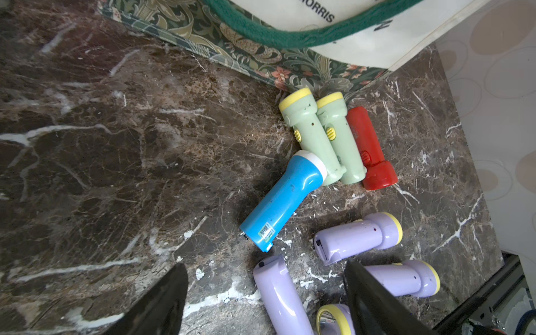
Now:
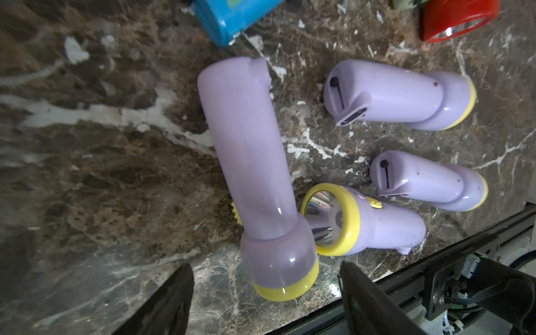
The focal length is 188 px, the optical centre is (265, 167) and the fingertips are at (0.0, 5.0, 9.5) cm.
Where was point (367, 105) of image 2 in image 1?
[338, 258]
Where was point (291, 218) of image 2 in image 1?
out of view
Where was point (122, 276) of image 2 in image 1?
out of view
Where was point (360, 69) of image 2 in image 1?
[330, 240]
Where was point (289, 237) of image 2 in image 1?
out of view
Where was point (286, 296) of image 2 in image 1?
out of view
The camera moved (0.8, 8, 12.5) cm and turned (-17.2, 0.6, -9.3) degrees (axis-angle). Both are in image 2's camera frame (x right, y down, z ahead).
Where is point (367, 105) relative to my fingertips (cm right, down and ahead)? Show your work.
In image 1: (338, 258)
Lens distortion: small, but non-square pixels can throw off triangulation
Depth by eye ~ 11.8 cm
Right of the camera ~ 6.4 cm
Down from the camera ~ -3.7 cm
From the fingertips = (right, down, depth) - fingertips = (6.4, -3.7, 11.8) - (0.0, 5.0, 9.5) = (6.4, -8.7, 2.3) cm
Between the fingers? no
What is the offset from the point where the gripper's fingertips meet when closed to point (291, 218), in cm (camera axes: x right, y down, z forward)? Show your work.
In image 1: out of view, so can't triangulate
Depth by eye ~ 10.5 cm
Right of the camera ~ 1.4 cm
Down from the camera ~ 2.7 cm
From the fingertips = (right, down, depth) - fingertips = (1.4, 2.7, 10.5) - (0.0, 5.0, 9.5) = (1.4, -2.3, 1.0) cm
Between the fingers? no
